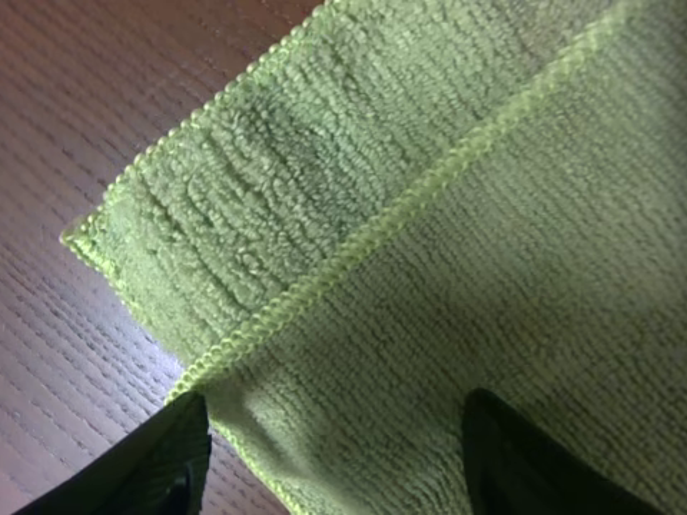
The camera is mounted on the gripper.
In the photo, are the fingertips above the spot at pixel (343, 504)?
Yes.

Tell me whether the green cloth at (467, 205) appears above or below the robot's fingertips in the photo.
Above.

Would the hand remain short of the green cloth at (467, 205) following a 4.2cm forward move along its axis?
No.

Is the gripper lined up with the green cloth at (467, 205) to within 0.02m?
No.

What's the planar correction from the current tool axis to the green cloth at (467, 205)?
2.8cm to the right, 4.1cm up.

